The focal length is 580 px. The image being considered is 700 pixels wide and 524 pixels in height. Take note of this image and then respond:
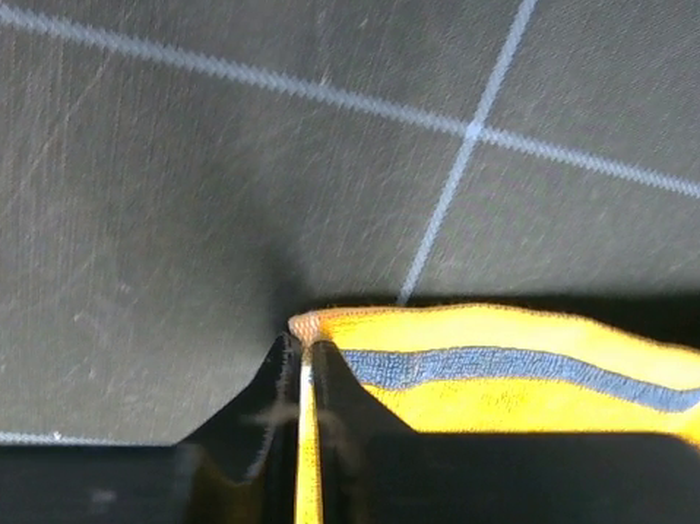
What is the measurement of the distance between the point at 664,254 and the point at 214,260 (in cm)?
11.9

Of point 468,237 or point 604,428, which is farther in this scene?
point 604,428

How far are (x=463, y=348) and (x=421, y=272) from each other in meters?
0.03

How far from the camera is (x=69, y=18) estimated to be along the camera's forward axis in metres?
0.10

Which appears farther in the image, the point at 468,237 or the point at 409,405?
the point at 409,405

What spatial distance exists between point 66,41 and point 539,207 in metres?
0.11

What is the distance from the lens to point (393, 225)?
137 mm

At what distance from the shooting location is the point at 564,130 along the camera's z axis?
5.26 inches

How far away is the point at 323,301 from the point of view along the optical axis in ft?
0.47

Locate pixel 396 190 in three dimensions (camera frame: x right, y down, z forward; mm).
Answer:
(11, -16, 133)

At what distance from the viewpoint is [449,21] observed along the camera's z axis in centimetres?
11.6

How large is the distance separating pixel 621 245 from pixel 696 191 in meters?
0.02

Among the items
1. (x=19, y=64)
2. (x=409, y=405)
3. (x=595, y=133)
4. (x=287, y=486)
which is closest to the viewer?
(x=287, y=486)

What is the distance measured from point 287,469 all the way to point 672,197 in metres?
0.12

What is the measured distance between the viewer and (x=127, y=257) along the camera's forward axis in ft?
0.42

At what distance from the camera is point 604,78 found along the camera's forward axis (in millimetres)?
129

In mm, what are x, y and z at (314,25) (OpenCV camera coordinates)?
(-7, -45, 111)

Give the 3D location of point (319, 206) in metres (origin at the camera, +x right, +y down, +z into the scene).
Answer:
(-0.007, -0.013, 0.131)

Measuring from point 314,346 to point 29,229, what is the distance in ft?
0.23

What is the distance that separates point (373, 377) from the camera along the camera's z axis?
0.517 feet

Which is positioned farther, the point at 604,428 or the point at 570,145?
the point at 604,428

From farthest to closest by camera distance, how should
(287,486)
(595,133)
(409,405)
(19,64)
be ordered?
(409,405), (595,133), (19,64), (287,486)

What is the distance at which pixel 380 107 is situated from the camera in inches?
4.81
